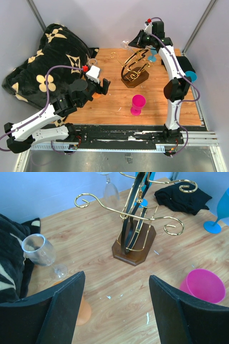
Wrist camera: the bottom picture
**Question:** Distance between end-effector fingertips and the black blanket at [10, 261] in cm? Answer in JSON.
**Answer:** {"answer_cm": 36.6}

